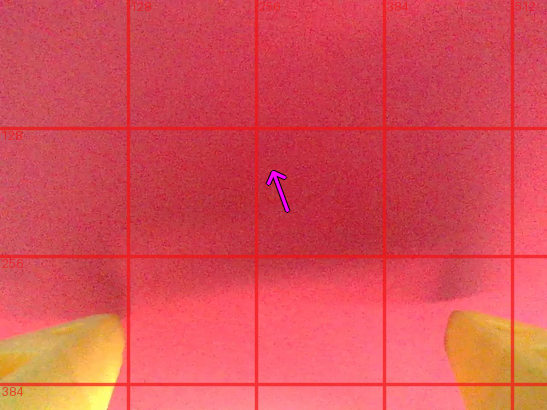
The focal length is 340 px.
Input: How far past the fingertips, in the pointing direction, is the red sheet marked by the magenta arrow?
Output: Estimated 10 mm.
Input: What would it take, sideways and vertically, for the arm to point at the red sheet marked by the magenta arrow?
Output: About 2 mm to the left and 43 mm up.
